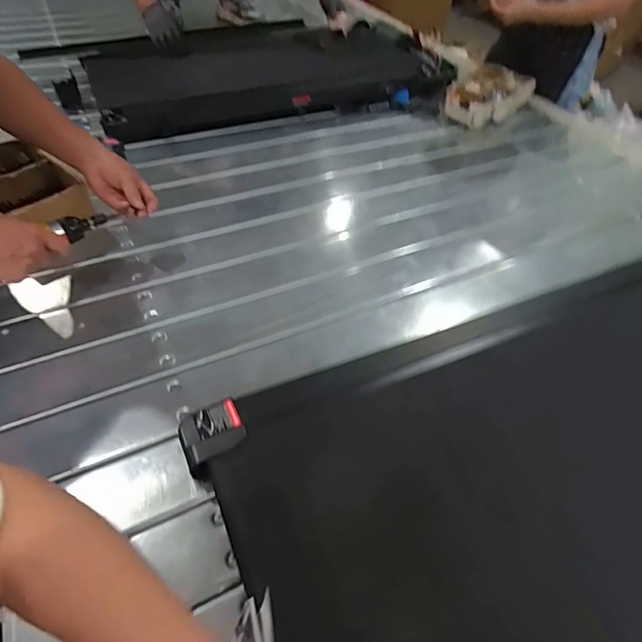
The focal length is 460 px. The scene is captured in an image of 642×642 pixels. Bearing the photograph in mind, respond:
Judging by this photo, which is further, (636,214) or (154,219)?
(636,214)

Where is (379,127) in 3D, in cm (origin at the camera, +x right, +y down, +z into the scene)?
(17.1, -56.6, 133.3)

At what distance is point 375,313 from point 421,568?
411 millimetres

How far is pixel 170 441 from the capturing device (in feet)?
1.966

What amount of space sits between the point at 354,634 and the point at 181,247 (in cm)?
70.6

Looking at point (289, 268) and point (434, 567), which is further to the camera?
point (289, 268)

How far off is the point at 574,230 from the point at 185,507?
0.955 meters

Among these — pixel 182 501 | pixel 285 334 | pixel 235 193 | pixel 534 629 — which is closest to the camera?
pixel 534 629

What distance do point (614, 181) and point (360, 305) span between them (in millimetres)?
761

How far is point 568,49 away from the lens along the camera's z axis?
1.450m

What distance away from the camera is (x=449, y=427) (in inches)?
20.91

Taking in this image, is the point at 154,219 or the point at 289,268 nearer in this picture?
the point at 289,268

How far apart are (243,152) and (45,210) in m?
0.522

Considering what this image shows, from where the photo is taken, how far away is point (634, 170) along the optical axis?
3.523 ft

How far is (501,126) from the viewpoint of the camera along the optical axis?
141.1 cm

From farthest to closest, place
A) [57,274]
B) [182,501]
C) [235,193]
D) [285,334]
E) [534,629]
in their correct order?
[235,193] > [57,274] > [285,334] > [182,501] > [534,629]

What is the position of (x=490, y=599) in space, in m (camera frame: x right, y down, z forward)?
(0.178, 0.293, 0.480)

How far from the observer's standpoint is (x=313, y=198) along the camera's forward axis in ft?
3.488

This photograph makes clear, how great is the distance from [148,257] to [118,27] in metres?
1.219

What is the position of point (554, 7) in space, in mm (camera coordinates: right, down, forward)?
(686, -922, 1338)

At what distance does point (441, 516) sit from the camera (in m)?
0.517

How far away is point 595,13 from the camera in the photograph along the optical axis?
1.350 m

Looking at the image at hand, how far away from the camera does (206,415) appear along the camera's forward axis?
0.552 meters
